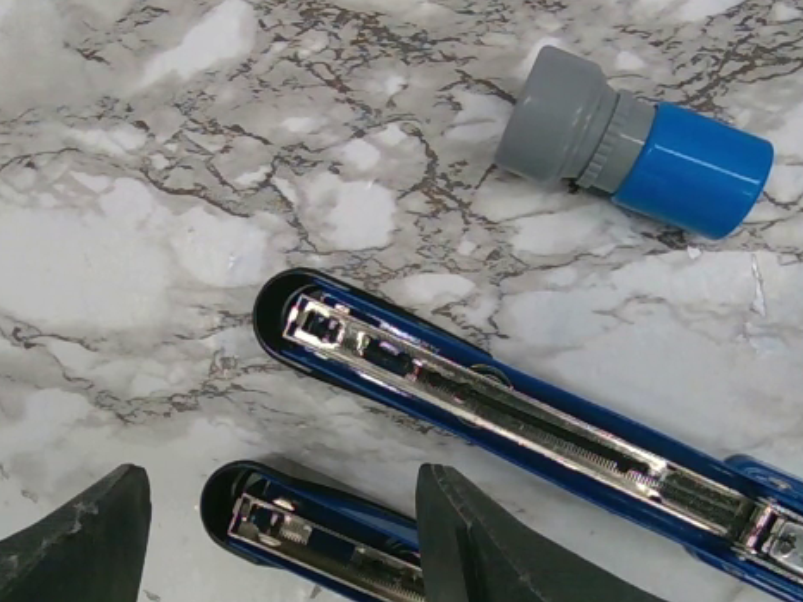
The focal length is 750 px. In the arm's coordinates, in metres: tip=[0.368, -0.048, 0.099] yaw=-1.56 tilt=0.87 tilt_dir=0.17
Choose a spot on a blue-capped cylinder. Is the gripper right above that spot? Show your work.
Blue-capped cylinder: pixel (683, 169)
Spot straight below the gripper: (346, 443)
Gap right in the image: about 0.089 m
Gap up in the image: about 0.072 m
Image right, in the arm's axes = (cos(yaw), sin(yaw)) = (cos(-1.56), sin(-1.56)) = (0.011, -1.000)
Image up, in the arm's axes = (-sin(yaw), cos(yaw)) = (1.000, 0.011)
Move = gap right * image right + gap up * image up = 0.089 * (0.011, -1.000) + 0.072 * (1.000, 0.011) = (0.073, -0.088) m
Target = tip + move = (0.368, -0.048) + (0.073, -0.088) = (0.441, -0.136) m
Length of the move = sqrt(0.073^2 + (-0.088)^2) = 0.114 m
Lined up (within 0.02 m)? 0.114 >= 0.02, so no
